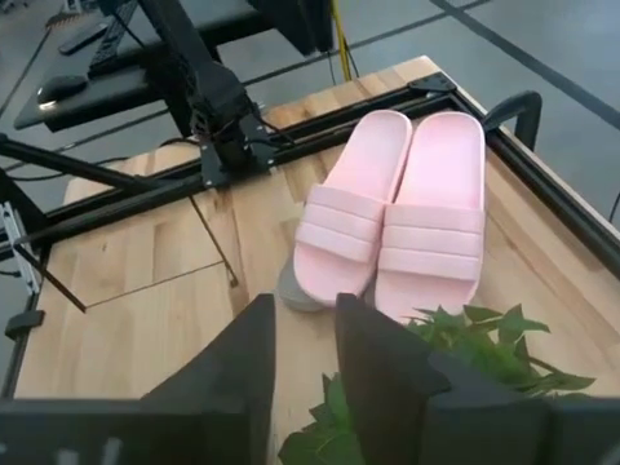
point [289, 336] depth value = 19 in
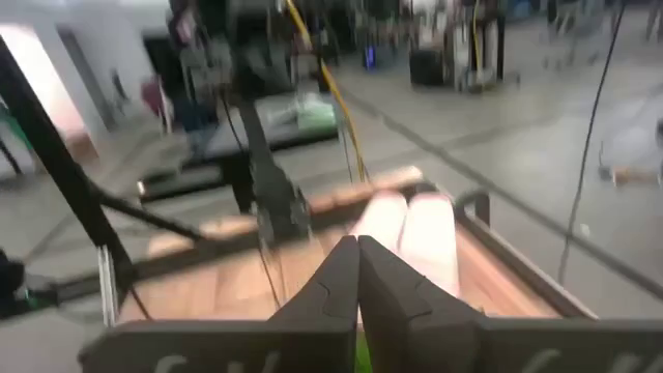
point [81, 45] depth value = 185 in
